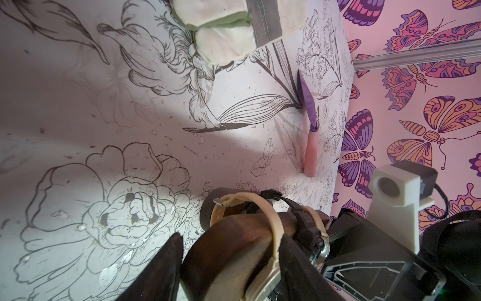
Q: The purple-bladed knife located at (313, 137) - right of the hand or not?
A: yes
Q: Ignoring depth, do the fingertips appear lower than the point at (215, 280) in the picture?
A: no
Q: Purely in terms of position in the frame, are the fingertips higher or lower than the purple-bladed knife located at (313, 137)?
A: lower
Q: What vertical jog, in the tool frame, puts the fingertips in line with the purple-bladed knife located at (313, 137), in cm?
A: 4.9 cm down
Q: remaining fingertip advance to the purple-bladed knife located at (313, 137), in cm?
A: about 25.2 cm
